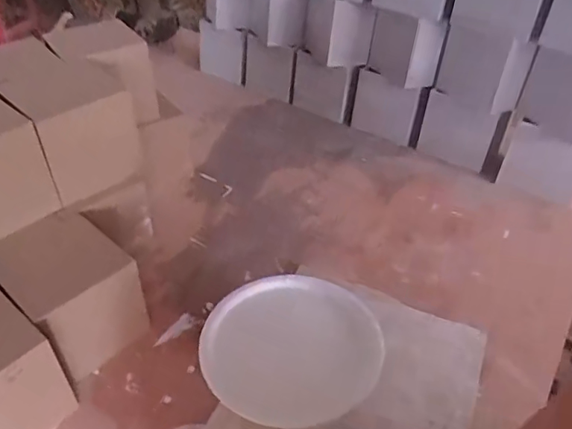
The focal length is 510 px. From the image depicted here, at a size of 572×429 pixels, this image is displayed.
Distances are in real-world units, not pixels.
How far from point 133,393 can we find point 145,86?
40.4 centimetres

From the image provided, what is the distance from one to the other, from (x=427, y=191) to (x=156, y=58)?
24.95 inches

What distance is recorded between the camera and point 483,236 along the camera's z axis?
684mm

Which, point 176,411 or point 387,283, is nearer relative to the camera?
point 176,411

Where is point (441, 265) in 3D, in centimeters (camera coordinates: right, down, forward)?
(19.8, 6.5, 65.1)

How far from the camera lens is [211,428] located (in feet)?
1.593

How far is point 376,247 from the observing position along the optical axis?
0.675 metres

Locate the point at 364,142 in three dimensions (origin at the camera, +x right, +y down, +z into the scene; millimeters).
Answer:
(136, -126, 887)

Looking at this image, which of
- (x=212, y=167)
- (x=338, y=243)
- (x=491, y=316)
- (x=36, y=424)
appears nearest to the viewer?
(x=36, y=424)

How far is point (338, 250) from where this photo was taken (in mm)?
674

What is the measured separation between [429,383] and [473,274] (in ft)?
0.538

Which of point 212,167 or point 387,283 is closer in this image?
point 387,283

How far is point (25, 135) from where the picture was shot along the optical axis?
504 millimetres

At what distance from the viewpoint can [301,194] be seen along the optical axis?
747mm

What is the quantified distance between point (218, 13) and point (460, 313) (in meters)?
0.755

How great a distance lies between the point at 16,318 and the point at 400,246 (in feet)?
1.487

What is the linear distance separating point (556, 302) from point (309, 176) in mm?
375

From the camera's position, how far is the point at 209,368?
469mm

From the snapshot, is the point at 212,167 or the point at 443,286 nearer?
the point at 443,286

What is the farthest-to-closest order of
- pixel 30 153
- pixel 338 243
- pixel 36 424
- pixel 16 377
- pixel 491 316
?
pixel 338 243 → pixel 491 316 → pixel 30 153 → pixel 36 424 → pixel 16 377

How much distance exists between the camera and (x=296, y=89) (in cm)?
97.1

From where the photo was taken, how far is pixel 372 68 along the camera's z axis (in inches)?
34.47

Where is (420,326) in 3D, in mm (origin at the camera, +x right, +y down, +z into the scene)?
(153, 127, 579)
